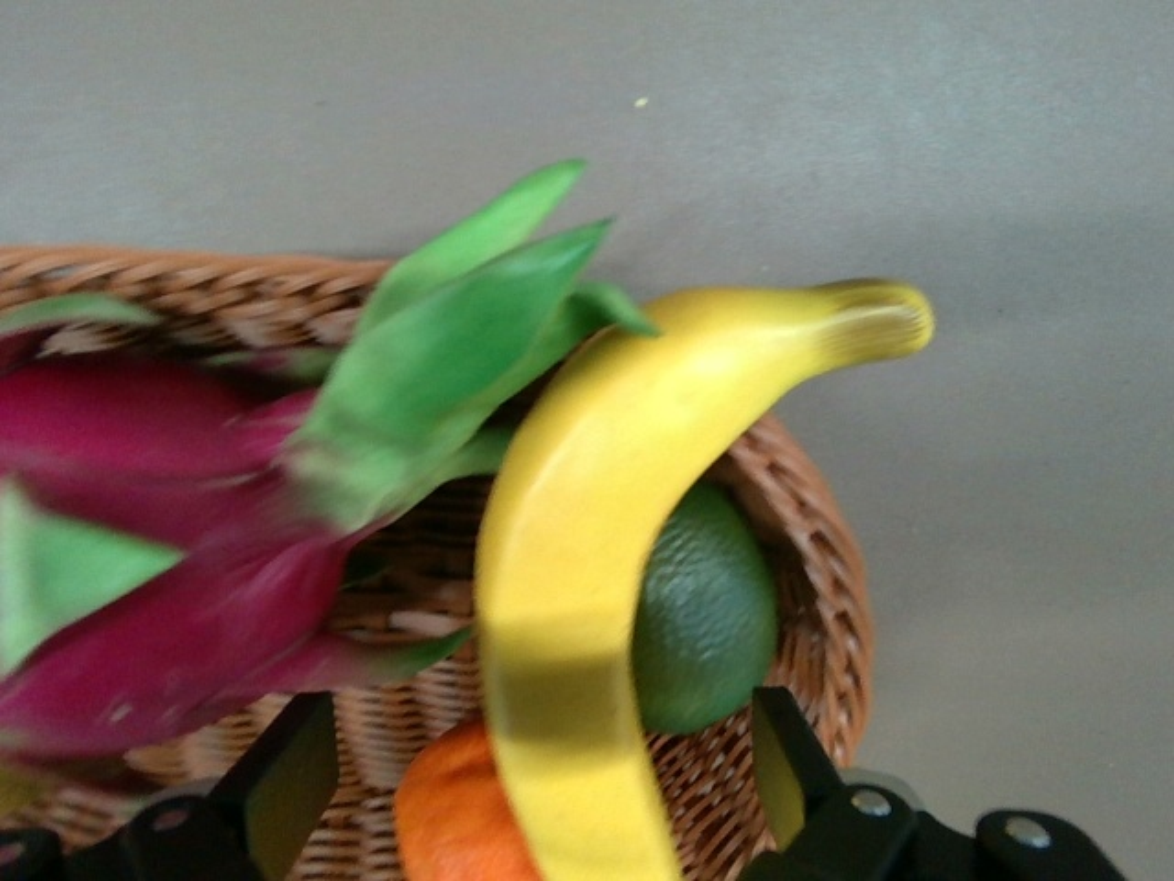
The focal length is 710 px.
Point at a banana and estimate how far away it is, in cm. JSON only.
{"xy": [569, 549], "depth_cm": 14.7}
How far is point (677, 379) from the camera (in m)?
0.14
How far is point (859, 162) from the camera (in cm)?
23.2
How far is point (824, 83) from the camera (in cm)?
22.4
